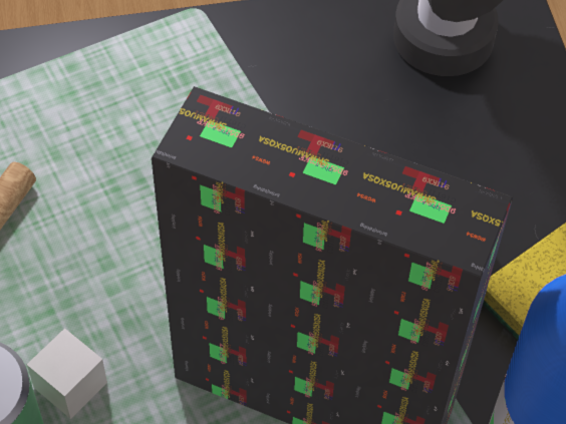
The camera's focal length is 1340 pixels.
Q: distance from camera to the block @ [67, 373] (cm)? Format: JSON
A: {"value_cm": 95.3}
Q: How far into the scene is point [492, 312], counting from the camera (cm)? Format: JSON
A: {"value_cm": 102.9}
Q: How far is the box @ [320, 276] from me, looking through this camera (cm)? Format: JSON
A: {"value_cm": 78.8}
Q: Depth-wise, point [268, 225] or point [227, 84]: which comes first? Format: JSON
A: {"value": "point [268, 225]"}
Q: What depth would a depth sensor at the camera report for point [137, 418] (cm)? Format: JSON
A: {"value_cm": 97.7}
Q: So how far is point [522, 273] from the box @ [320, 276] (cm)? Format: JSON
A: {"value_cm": 28.6}
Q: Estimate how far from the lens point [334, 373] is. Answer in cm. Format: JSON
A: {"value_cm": 88.1}
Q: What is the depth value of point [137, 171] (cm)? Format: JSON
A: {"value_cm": 109.7}
